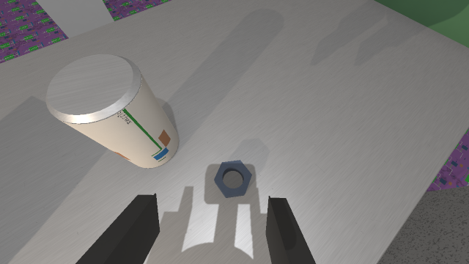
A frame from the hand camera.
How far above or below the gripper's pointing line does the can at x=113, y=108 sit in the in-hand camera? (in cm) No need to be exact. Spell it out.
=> up five centimetres
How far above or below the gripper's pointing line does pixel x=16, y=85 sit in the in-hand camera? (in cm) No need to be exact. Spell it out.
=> up six centimetres
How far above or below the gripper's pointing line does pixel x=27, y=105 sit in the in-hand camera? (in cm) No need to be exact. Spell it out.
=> up three centimetres
